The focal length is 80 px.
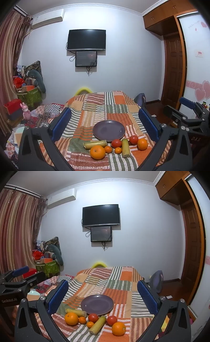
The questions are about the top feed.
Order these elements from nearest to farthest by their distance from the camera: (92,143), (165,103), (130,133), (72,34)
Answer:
(92,143) < (130,133) < (72,34) < (165,103)

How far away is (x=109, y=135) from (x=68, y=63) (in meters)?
1.405

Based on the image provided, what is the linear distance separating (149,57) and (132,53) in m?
0.545

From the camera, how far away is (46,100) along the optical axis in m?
1.421

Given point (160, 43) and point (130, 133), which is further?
point (160, 43)

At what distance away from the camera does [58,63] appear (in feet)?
4.397

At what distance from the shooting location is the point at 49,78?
1.351 metres

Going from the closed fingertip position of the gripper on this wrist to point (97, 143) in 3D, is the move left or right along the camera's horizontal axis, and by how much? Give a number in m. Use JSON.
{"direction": "left", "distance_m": 0.036}

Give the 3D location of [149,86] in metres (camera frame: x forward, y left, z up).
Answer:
(1.882, -1.164, -0.032)

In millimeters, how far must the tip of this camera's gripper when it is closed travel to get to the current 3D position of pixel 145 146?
335

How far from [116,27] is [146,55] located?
0.971 meters

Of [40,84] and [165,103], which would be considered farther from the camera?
[165,103]

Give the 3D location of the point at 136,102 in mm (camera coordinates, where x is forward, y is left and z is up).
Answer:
(1610, -659, -386)

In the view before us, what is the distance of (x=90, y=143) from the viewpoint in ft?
0.973

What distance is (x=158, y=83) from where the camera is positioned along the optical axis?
1935 mm

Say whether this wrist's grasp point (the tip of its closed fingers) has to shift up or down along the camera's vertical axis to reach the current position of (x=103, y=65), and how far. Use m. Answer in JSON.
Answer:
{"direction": "up", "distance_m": 0.407}

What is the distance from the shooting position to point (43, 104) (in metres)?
1.411

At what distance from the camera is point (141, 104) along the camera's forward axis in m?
1.548

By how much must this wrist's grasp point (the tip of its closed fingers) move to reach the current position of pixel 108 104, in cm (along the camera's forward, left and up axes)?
(62.8, -3.0, -15.2)

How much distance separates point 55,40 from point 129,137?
184.1 cm

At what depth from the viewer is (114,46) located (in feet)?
4.915

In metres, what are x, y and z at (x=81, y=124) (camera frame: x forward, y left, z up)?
(0.480, 0.160, -0.266)

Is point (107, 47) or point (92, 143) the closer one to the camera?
point (92, 143)

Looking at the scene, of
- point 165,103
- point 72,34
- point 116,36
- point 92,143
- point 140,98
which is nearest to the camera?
point 92,143

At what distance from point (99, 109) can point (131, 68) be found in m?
1.288

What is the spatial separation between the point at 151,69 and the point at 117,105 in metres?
1.597

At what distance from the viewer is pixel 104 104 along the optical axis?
2.495 ft
